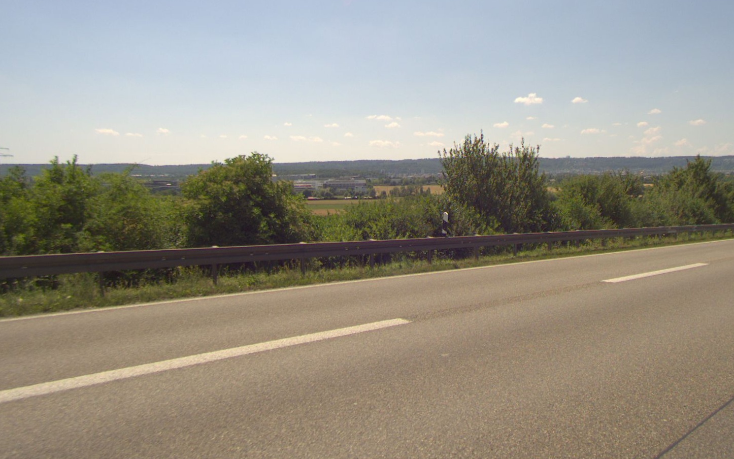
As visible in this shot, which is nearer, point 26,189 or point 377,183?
point 26,189

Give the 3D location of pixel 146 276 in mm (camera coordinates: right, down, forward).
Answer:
(-5032, 1038, 11813)

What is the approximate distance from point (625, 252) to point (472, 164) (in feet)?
23.5

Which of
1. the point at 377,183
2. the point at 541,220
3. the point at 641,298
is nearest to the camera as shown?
the point at 641,298

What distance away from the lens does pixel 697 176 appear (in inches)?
1548

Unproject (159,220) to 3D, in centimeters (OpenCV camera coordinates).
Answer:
(-516, -23, 1279)

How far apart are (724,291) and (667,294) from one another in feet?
4.44

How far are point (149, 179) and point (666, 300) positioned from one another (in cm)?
1249

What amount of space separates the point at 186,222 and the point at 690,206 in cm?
3505

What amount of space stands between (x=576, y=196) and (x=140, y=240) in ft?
68.1

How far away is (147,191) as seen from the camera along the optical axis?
13695 millimetres

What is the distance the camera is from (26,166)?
12226 millimetres

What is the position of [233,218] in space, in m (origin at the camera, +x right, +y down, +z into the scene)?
(-3.28, -0.28, 12.61)

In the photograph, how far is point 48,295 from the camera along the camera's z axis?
848 centimetres

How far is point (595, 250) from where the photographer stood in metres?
17.8

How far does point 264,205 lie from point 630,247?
1450 centimetres

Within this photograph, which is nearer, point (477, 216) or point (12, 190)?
point (12, 190)

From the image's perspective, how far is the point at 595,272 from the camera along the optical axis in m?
11.9

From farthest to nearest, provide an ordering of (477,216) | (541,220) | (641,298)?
(541,220) → (477,216) → (641,298)

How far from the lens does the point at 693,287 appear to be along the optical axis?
9427 mm

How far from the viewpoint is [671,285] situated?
9.84 meters

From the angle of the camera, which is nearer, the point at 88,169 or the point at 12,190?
the point at 12,190

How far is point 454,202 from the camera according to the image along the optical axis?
1950cm
